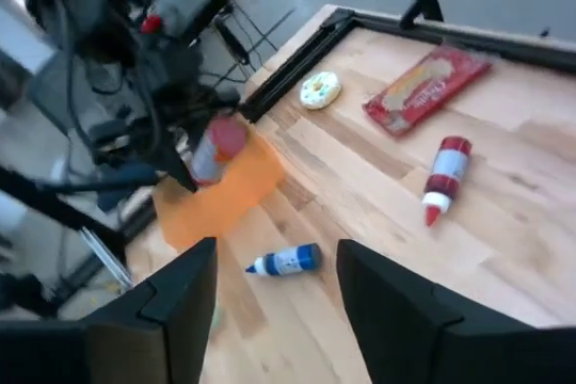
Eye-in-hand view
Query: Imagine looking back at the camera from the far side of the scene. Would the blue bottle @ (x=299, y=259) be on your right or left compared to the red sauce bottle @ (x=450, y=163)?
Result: right
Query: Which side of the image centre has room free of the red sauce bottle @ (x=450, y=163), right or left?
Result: left
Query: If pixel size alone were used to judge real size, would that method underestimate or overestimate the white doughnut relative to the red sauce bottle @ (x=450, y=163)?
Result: underestimate
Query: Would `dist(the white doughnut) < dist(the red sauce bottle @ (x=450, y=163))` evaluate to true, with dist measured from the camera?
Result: no
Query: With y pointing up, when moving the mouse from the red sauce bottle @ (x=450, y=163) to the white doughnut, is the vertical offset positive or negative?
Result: positive
